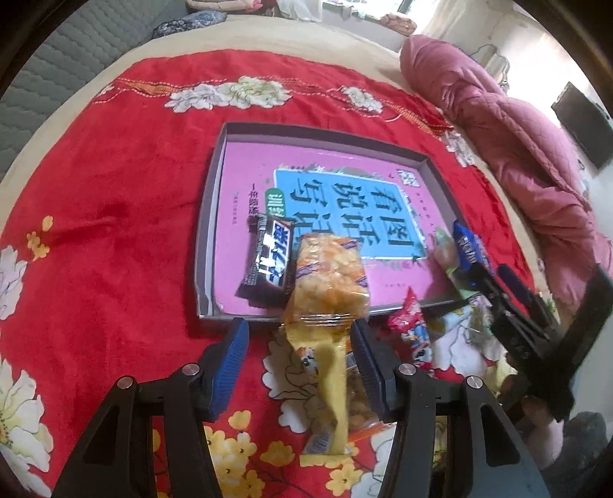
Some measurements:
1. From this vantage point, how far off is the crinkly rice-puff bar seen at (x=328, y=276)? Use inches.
6.7 in
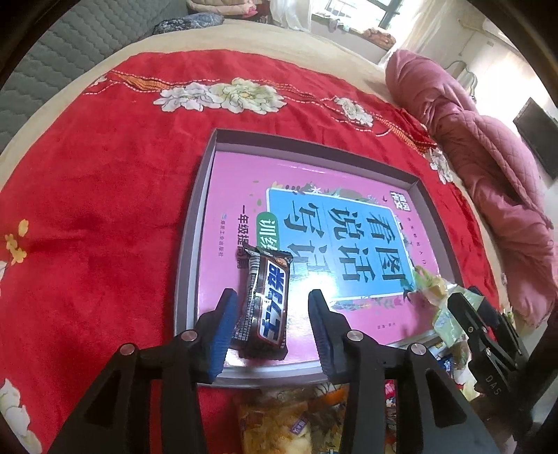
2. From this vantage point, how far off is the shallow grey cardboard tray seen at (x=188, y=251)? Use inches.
5.5 in
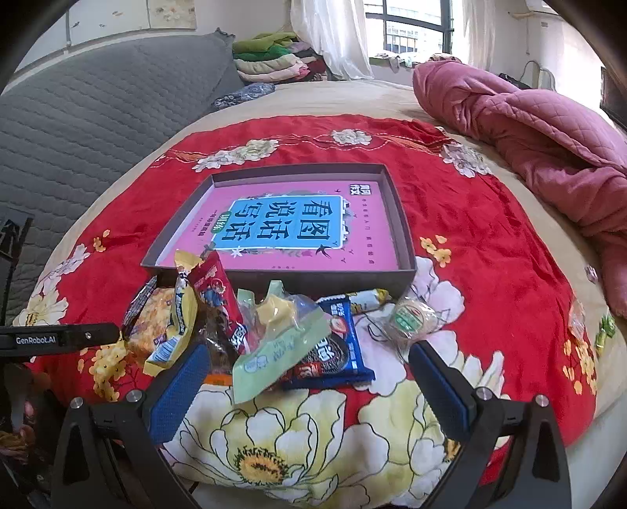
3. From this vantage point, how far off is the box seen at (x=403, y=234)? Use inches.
9.6 in
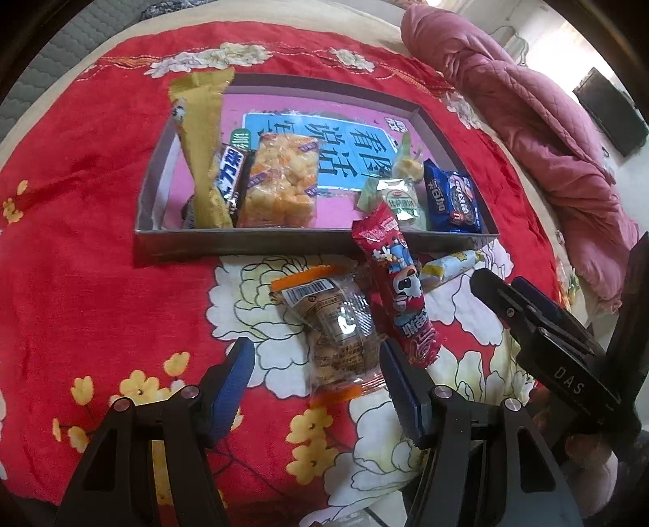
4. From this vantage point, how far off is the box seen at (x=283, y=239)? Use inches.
5.8 in
